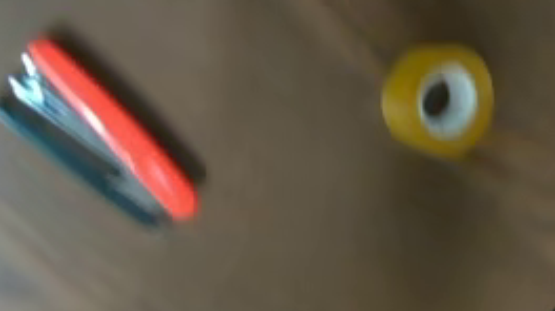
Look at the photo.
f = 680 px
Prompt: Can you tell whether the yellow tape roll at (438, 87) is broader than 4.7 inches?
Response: No.

